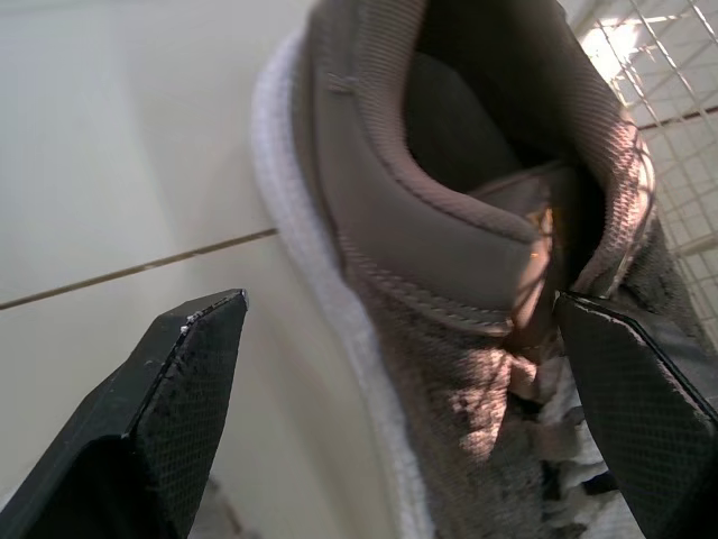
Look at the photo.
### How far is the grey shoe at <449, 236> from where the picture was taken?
8.2 centimeters from the camera.

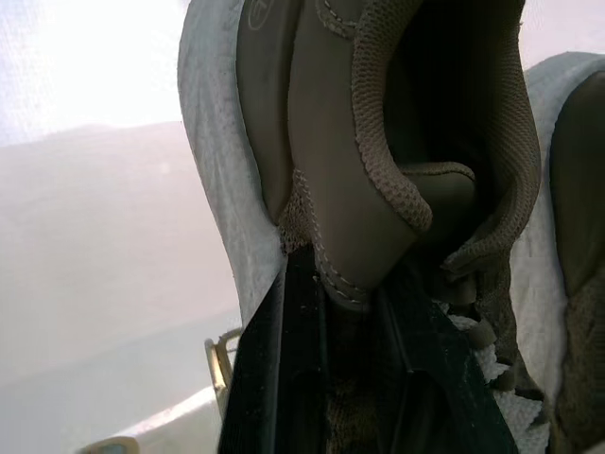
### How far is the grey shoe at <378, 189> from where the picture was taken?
5.9 centimeters from the camera.

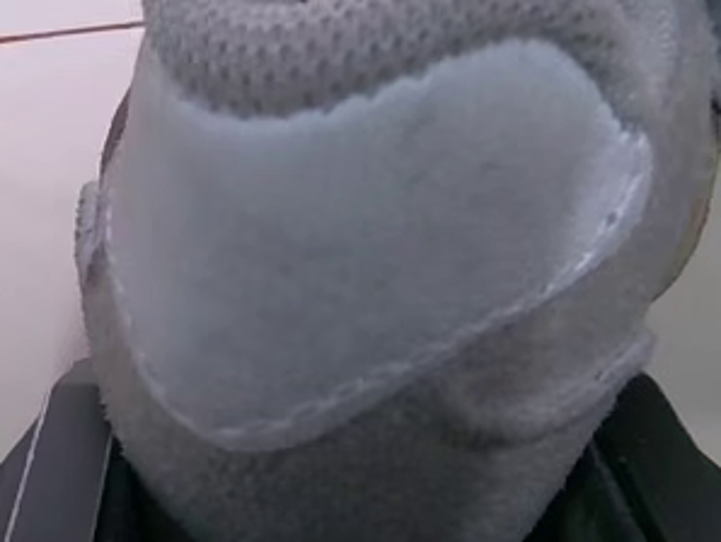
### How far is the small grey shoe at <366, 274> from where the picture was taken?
5.7 centimeters from the camera.

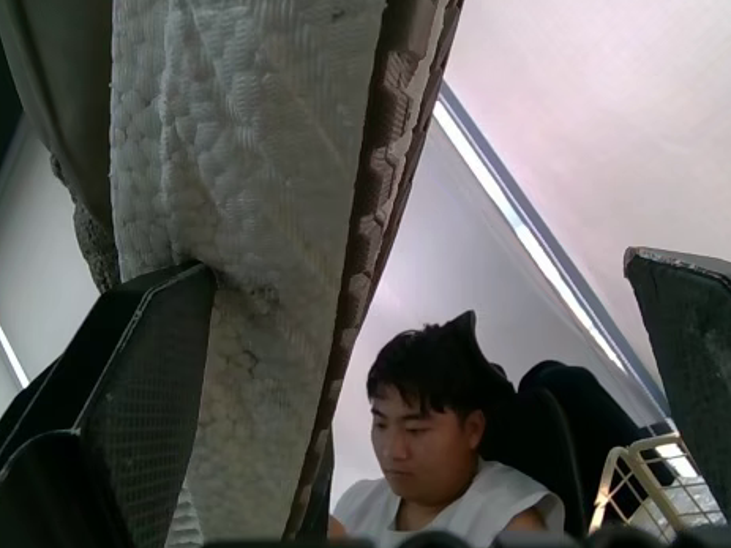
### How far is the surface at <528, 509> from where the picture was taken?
85.6 centimeters from the camera.

